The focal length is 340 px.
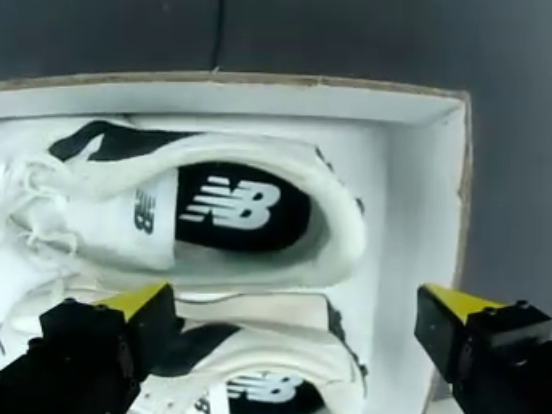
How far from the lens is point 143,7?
0.714 ft

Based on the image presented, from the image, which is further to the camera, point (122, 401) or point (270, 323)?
point (270, 323)

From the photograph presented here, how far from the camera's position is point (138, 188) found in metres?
0.164

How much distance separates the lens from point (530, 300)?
30.8cm

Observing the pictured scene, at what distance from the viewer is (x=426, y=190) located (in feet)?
0.633

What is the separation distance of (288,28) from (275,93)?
0.378 ft

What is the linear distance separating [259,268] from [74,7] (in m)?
0.254

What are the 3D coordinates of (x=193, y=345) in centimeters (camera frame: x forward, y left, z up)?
(19.7, 5.2, -8.8)

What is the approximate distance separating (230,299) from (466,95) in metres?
0.205

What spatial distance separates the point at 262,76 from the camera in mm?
142

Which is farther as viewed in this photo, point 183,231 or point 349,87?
point 183,231

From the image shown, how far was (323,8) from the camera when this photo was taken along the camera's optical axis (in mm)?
232

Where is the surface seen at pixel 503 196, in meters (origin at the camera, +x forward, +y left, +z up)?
(0.277, -0.220, 0.004)

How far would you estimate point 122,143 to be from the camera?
16.7cm

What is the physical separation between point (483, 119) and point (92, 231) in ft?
1.047

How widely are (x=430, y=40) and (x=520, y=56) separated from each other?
0.390ft

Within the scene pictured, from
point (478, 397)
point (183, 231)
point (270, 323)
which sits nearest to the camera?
point (478, 397)

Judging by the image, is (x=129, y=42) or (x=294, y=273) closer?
(x=294, y=273)

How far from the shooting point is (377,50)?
0.242 m

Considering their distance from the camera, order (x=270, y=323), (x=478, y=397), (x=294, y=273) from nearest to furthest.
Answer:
(x=478, y=397), (x=294, y=273), (x=270, y=323)

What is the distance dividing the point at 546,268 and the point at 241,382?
0.352 m

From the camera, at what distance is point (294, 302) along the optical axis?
0.250m

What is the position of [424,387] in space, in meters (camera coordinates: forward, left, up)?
(0.188, -0.095, -0.124)
